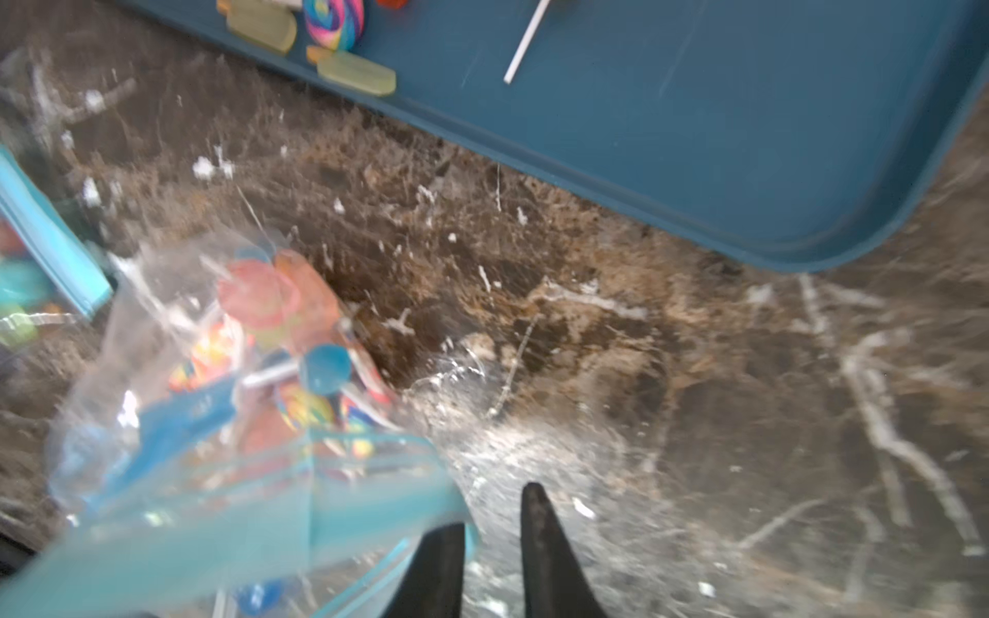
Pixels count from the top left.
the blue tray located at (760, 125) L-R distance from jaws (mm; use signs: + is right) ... 91
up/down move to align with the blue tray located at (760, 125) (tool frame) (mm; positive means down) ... -87
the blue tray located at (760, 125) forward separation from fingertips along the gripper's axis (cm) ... 7
